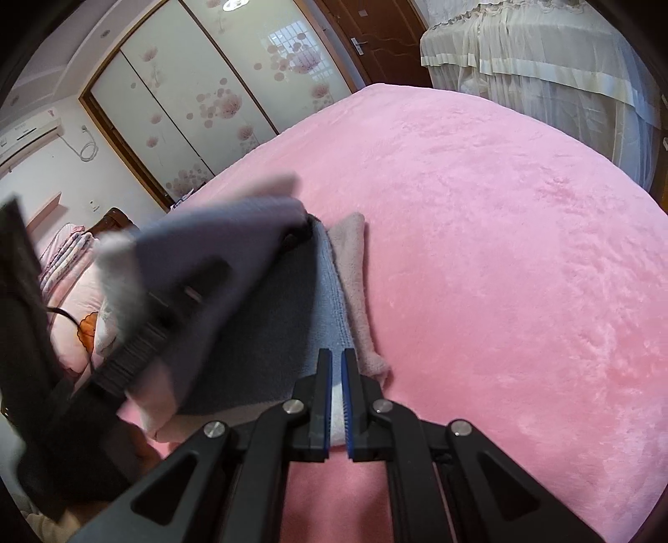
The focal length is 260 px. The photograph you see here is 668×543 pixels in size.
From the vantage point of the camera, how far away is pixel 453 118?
0.337 m

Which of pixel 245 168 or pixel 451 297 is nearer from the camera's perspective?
pixel 451 297

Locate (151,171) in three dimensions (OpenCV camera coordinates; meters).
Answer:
(-1.818, -1.161, 1.848)

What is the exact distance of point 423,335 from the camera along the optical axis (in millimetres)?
161

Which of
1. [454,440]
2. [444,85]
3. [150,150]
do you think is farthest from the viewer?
[150,150]

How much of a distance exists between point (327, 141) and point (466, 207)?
0.487 metres

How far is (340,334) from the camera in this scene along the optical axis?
0.168m

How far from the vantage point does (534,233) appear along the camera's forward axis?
15.3cm

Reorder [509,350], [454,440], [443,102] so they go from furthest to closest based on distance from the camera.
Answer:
[443,102], [509,350], [454,440]

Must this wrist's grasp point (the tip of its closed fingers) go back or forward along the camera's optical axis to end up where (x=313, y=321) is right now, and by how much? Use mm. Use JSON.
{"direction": "forward", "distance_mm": 59}

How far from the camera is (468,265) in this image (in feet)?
0.561

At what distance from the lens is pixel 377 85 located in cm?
98.1

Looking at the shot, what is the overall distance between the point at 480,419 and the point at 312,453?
0.340 ft

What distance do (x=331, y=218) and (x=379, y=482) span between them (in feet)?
0.891

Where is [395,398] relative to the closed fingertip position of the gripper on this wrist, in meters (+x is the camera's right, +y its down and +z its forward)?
(0.036, 0.032, 0.017)

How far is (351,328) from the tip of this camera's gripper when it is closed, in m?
0.051

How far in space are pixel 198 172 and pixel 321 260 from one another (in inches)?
93.76

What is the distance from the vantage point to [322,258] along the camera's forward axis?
0.228 metres

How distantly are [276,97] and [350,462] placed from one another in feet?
7.229

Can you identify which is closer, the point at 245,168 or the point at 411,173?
the point at 411,173

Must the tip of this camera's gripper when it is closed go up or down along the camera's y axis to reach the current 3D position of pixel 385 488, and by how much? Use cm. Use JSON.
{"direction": "down", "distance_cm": 7.4}

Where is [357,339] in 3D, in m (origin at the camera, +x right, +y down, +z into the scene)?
(0.015, 0.034, 0.171)

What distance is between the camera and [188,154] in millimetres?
1803

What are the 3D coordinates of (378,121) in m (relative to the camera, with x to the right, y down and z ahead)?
(0.099, -0.387, 0.493)

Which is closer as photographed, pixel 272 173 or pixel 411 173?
pixel 411 173

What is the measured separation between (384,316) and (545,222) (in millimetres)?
157

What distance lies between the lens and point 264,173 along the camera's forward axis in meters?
0.680
